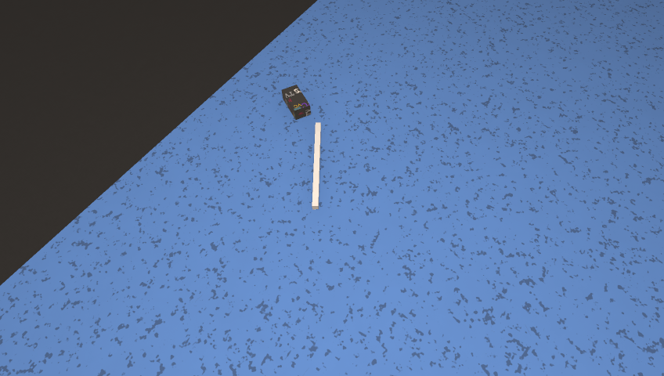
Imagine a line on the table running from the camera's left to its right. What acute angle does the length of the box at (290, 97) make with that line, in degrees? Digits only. 64
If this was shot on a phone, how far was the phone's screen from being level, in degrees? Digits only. 34
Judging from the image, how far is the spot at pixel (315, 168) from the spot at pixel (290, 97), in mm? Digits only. 145
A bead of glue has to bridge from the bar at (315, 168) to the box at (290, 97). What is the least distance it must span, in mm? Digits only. 27
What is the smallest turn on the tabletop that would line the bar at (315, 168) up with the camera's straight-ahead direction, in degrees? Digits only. 2
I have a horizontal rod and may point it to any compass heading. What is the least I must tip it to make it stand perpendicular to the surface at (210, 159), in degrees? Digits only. 90
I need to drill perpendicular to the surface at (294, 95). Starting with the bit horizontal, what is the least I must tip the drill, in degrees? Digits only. 90
